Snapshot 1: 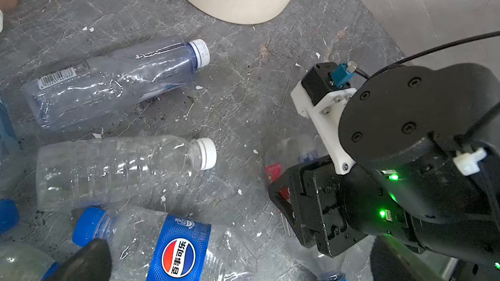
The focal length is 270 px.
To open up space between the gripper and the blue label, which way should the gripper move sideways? right
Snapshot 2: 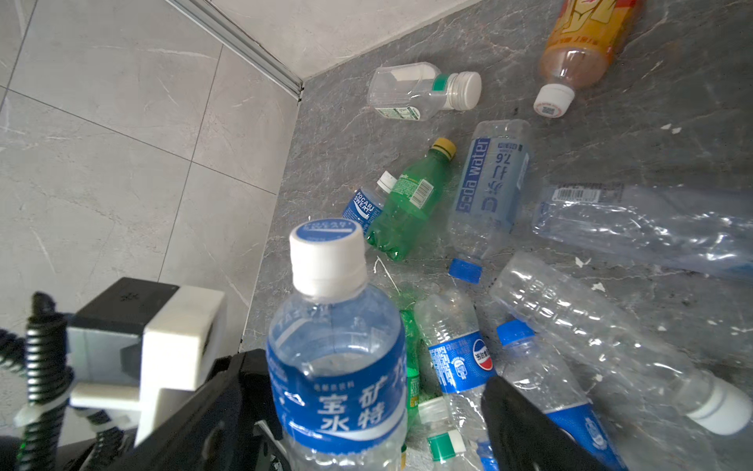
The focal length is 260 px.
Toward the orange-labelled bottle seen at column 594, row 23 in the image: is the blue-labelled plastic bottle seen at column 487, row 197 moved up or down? up
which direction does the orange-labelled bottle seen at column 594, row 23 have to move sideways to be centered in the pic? left
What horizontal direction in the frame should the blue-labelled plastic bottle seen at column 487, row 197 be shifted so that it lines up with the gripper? left
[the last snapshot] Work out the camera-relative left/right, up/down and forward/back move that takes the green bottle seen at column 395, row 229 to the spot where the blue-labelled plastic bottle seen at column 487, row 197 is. 8.4 cm right; 2.9 cm up; 6.1 cm back
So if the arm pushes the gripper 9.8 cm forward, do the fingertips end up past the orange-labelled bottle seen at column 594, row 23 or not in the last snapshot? no
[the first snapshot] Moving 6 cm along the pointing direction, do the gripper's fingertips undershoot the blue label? yes
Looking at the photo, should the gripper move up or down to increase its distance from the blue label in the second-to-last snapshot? up
